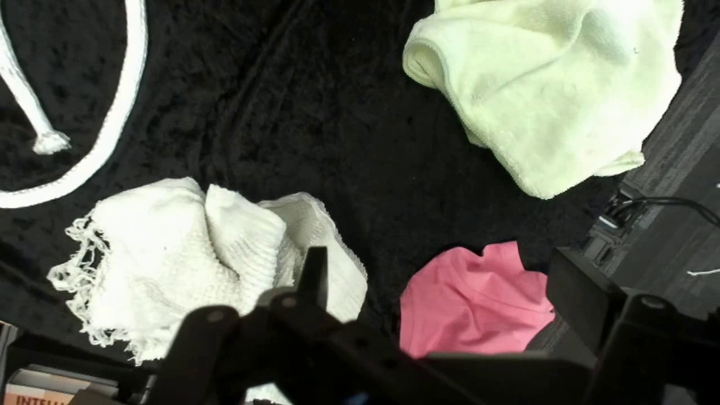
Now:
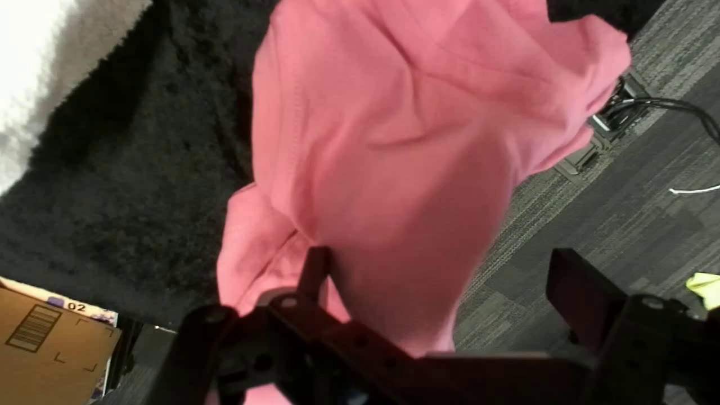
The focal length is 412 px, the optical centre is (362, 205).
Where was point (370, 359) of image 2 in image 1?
on the gripper
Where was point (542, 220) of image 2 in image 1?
hidden
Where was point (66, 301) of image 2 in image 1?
out of view
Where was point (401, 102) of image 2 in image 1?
[468, 316]
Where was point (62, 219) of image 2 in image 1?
hidden
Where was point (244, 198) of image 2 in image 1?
hidden
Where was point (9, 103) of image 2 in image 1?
hidden
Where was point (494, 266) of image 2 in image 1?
hidden
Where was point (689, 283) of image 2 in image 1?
out of view
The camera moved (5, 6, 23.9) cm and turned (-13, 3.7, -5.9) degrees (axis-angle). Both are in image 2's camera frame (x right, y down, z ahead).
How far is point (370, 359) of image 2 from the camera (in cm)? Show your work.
Match in image 1: it moves with the camera, so can't triangulate
Depth ≈ 8.6 cm
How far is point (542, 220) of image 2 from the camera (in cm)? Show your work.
Match in image 1: hidden, so can't triangulate
Depth ≈ 141.2 cm
